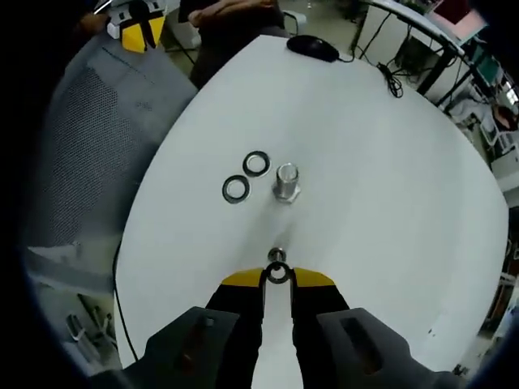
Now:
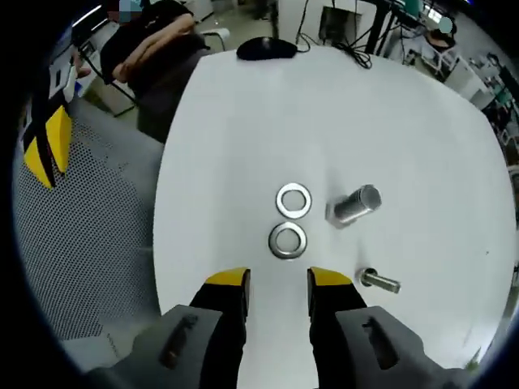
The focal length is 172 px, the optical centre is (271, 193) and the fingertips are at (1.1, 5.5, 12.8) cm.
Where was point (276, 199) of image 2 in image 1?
[245, 158]
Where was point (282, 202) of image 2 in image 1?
[248, 161]
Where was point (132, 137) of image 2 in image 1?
[176, 79]
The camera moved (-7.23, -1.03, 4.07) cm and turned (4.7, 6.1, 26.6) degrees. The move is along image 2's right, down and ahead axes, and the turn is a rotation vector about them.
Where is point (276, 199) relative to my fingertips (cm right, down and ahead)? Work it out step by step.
Match in image 1: (245, 158)
Lens distortion: small
Corrected for the turn = (245, 158) rotated by (-4.7, -6.1, -26.6) degrees = (217, 191)
Shift in x = 217 - 276 = -59 px
Pixels from centre = 217 - 271 = -54 px
Depth = (focal length × move right - pixels from centre × move ahead) / shift = (172 × (-7.23) - (-54) × 4.07) / (-59) = (-1243.56 - (-219.78)) / (-59) = -1023.78 / (-59) = 17.4 cm
Right of the camera = (x - centre x) × depth / focal length = (276 - 271) × 17.4 / 172 = 0.5 cm
Down from the camera = (y - centre y) × depth / focal length = (199 - 193) × 17.4 / 172 = 0.6 cm
Offset = (right, down, depth) - fingertips = (0.5, 0.6, 17.4) - (1.1, 5.5, 12.8) = (-0.6, -4.9, 4.6) cm
Would closing now pinch that exact spot? no
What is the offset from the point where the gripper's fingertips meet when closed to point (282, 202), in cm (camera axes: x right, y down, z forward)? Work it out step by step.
Match in image 1: (248, 161)
Lens distortion: small
Corrected for the turn = (248, 161) rotated by (-4.7, -6.1, -26.6) degrees = (221, 192)
Shift in x = 221 - 282 = -61 px
Pixels from centre = 221 - 271 = -50 px
Depth = (focal length × move right - pixels from centre × move ahead) / shift = (172 × (-7.23) - (-50) × 4.07) / (-61) = (-1243.56 - (-203.5)) / (-61) = -1040.06 / (-61) = 17.1 cm
Right of the camera = (x - centre x) × depth / focal length = (282 - 271) × 17.1 / 172 = 1.1 cm
Down from the camera = (y - centre y) × depth / focal length = (202 - 193) × 17.1 / 172 = 0.9 cm
Offset = (right, down, depth) - fingertips = (1.1, 0.9, 17.1) - (1.1, 5.5, 12.8) = (0.0, -4.6, 4.3) cm
Would closing now pinch that exact spot? no
